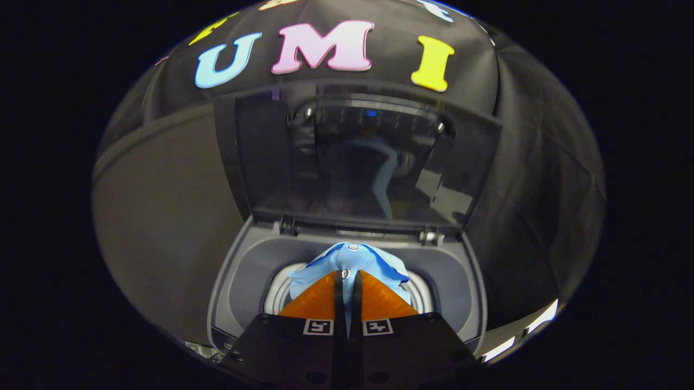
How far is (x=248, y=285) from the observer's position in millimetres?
199

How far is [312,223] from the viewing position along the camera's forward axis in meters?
0.26

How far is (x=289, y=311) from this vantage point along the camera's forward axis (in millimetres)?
76

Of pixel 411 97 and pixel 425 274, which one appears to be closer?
pixel 411 97

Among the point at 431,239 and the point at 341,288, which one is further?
the point at 431,239

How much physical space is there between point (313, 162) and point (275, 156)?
0.172ft

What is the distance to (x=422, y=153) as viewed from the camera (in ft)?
0.66

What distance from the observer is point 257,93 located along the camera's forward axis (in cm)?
15.4

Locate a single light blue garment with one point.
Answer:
(352,259)

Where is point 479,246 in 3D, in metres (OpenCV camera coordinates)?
(0.546, 0.216, 0.594)

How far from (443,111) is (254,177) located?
268 millimetres

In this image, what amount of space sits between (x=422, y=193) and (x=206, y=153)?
811mm

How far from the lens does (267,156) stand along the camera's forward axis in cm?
20.8

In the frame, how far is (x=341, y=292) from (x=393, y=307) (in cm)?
3.7

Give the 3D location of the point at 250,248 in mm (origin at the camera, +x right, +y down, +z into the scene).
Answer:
(-143, 76, 215)

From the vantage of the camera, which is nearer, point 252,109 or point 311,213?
point 252,109

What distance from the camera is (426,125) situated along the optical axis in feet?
0.58

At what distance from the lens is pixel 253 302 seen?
195 mm
